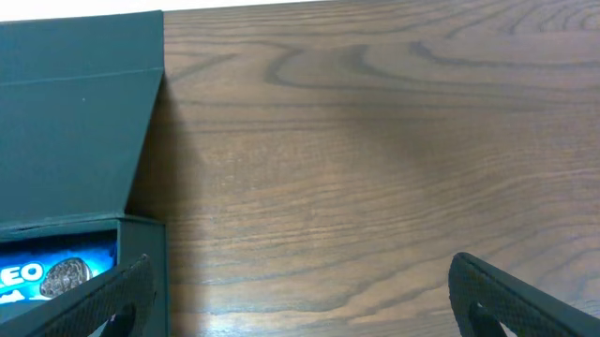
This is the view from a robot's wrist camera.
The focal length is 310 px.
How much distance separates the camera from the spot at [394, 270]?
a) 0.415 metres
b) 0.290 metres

b) 0.290 metres

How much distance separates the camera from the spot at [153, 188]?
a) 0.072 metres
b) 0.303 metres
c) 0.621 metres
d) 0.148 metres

b) 0.303 metres

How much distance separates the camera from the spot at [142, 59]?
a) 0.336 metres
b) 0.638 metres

a) 0.336 metres

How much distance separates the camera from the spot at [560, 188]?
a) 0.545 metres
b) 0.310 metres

b) 0.310 metres

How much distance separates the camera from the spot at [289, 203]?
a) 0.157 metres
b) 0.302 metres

b) 0.302 metres

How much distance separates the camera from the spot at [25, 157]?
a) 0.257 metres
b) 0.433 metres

a) 0.257 metres

